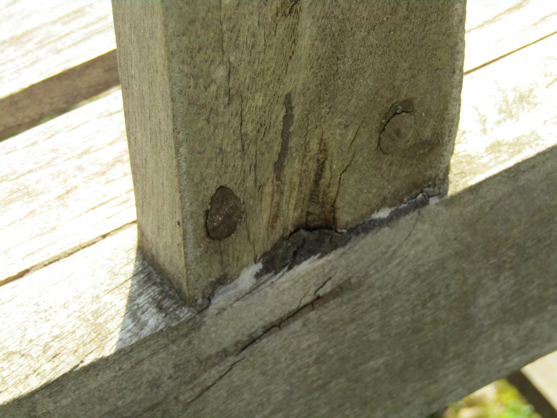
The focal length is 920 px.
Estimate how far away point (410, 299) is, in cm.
23.9
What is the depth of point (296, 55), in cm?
18.7
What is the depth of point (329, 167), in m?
0.211
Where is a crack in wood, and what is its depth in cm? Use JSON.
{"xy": [285, 136], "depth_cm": 19.8}
